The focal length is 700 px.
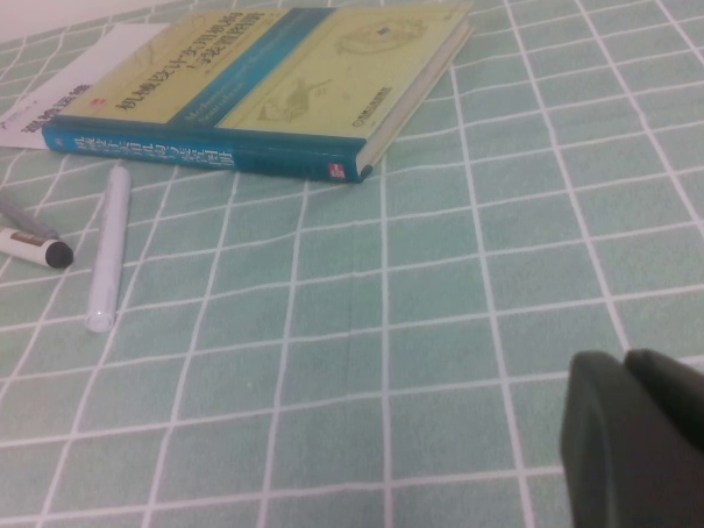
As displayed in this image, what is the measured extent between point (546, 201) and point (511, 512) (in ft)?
0.553

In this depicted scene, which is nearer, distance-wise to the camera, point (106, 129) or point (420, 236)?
point (420, 236)

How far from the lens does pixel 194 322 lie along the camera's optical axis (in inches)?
13.50

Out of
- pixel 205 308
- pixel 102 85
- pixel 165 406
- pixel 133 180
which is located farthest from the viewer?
pixel 102 85

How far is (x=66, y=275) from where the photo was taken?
0.397 meters

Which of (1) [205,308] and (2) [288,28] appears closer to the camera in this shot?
(1) [205,308]

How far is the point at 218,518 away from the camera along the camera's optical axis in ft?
0.846

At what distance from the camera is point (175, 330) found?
0.342 meters

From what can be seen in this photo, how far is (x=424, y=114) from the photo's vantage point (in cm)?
43.7

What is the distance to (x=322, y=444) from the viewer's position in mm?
272

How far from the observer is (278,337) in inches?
12.67

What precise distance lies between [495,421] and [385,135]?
202mm

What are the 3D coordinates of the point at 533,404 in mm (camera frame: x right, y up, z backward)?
(68, -52, -264)

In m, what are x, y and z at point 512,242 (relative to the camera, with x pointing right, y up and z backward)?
(0.076, 0.010, -0.335)

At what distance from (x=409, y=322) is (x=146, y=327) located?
133mm

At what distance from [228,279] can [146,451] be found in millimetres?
104

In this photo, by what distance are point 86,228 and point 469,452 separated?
28.3 centimetres

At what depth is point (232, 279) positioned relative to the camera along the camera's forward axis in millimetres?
362

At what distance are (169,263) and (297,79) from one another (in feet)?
0.530

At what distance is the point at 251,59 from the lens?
19.93 inches

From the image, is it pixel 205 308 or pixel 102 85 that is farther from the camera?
pixel 102 85

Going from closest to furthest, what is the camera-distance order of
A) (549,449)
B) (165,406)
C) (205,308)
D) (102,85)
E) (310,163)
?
(549,449)
(165,406)
(205,308)
(310,163)
(102,85)

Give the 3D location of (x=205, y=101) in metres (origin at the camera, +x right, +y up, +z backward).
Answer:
(-0.098, 0.109, -0.472)
